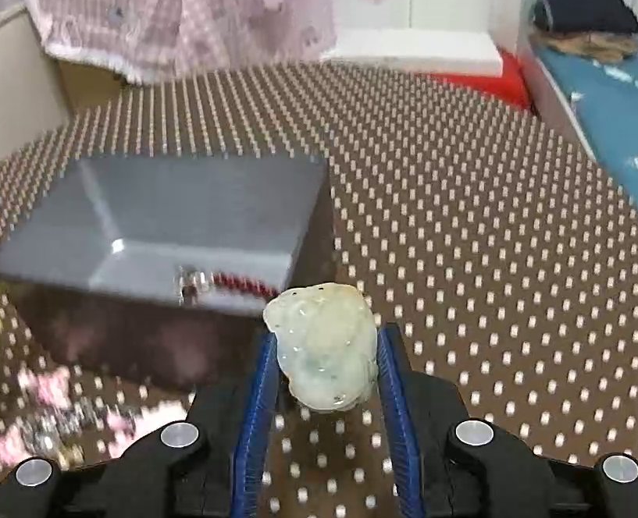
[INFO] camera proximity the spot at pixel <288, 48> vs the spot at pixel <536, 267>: The spot at pixel <536, 267>.
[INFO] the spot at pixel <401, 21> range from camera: 149.8 cm.
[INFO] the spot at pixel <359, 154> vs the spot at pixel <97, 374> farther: The spot at pixel <359, 154>.
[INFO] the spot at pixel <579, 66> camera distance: 112.4 cm.
